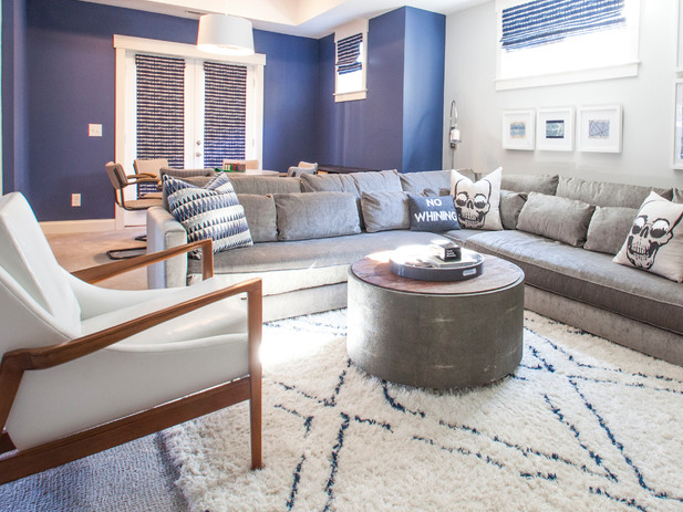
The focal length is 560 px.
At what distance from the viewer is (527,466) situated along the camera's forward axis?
1837 millimetres

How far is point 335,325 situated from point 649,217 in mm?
1876

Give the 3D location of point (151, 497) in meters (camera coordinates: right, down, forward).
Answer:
(-0.57, 0.73, 1.78)

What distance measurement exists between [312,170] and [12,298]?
454cm

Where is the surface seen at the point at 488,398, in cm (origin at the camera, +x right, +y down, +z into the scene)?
(63, 60, 233)

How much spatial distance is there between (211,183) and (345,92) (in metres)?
3.95

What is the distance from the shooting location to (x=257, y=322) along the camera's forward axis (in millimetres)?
1851

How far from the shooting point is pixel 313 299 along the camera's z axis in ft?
11.5

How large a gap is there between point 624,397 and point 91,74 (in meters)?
6.55

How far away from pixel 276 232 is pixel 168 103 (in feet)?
13.7

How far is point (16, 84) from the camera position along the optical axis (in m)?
5.22

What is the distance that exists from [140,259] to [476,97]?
4.09 metres

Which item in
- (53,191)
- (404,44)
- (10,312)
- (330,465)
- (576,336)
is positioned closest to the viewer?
(10,312)

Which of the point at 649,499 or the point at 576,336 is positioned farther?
the point at 576,336

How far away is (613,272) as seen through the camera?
2940 millimetres

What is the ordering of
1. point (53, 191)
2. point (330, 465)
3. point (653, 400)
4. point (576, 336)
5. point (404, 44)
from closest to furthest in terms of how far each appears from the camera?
point (330, 465), point (653, 400), point (576, 336), point (404, 44), point (53, 191)

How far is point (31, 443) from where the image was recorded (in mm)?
1574

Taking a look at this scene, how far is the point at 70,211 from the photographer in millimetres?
6831

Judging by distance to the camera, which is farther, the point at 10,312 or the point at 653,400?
the point at 653,400

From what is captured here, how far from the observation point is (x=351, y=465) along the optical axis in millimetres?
1870

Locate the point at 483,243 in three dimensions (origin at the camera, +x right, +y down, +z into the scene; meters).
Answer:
(0.99, -0.09, 3.85)

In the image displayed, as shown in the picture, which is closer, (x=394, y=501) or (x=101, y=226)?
(x=394, y=501)

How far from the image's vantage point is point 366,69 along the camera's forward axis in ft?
21.3
